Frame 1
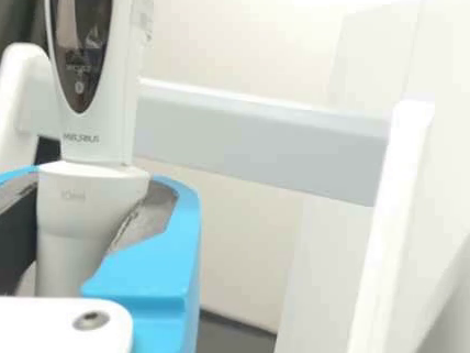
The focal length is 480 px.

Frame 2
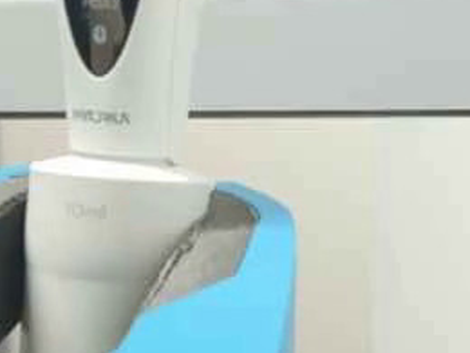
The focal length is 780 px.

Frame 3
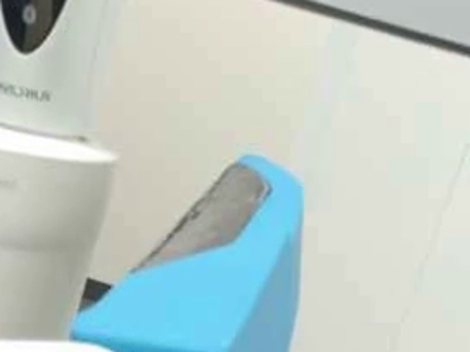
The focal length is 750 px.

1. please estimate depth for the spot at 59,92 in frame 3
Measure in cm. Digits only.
14.7
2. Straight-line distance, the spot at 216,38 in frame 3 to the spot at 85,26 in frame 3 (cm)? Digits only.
81.3
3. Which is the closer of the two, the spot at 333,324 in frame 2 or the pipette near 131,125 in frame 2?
pipette near 131,125 in frame 2
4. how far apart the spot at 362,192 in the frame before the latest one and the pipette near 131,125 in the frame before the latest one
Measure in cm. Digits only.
90.7
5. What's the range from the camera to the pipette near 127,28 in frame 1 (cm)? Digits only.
11.7
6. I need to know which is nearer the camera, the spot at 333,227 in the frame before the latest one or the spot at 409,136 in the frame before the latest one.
spot at 409,136 in the frame before the latest one
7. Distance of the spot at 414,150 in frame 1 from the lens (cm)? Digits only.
25.8
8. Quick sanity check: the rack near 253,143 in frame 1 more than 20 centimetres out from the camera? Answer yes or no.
yes
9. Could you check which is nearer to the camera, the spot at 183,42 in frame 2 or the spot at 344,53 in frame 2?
spot at 183,42 in frame 2
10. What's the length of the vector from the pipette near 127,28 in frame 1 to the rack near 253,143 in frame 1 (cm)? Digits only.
17.8
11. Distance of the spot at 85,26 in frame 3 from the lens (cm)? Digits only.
14.6
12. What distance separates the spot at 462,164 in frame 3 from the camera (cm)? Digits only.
31.8
